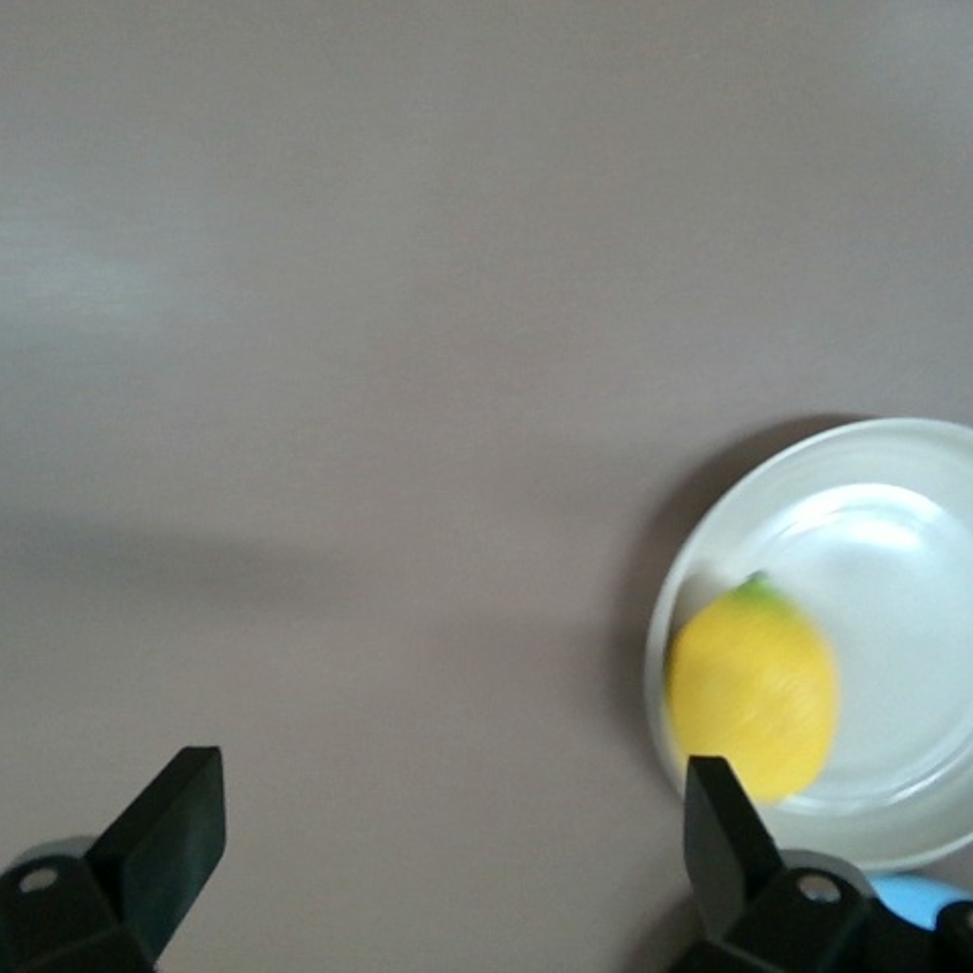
| the plate located at (945, 609) side-to-side offset | right: 21 centimetres |
| the lemon located at (753, 686) L/R | right |
| camera depth of the lemon located at (753, 686) | 31 centimetres |
